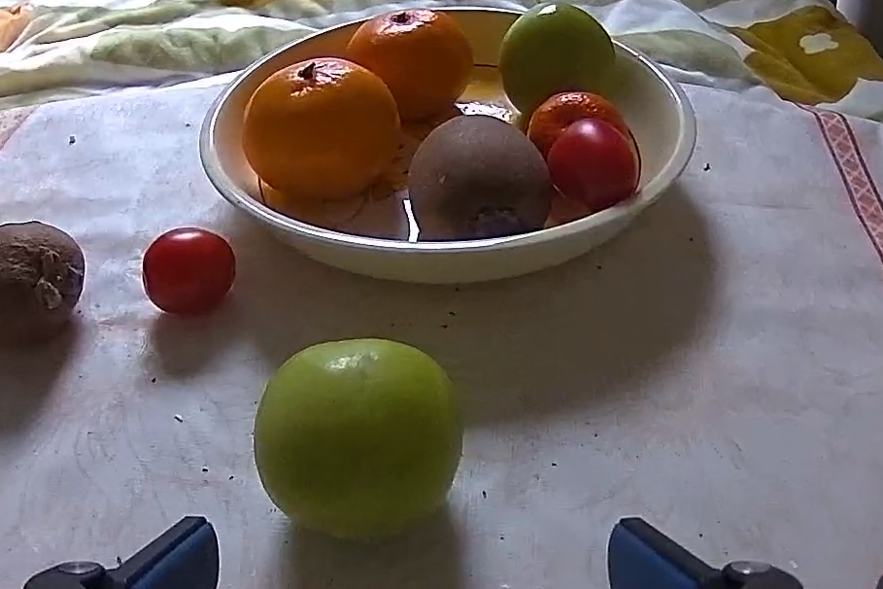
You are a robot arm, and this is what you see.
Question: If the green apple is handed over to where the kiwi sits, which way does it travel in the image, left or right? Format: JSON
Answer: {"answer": "left"}

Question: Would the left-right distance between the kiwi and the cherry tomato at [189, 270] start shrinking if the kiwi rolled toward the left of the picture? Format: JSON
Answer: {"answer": "no"}

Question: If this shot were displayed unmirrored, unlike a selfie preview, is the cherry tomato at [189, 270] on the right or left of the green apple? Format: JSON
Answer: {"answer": "left"}

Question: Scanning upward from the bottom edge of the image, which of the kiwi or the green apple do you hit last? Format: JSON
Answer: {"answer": "the kiwi"}

